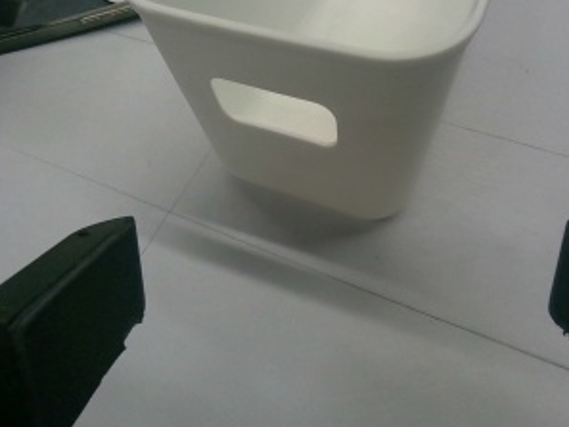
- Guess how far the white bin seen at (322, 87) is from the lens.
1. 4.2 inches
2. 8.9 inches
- 1. 4.2 inches
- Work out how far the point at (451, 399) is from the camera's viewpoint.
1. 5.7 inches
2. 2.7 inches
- 1. 5.7 inches
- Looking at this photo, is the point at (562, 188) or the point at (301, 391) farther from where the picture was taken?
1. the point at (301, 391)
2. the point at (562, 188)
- 2. the point at (562, 188)
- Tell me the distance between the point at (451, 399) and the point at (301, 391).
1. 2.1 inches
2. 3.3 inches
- 1. 2.1 inches
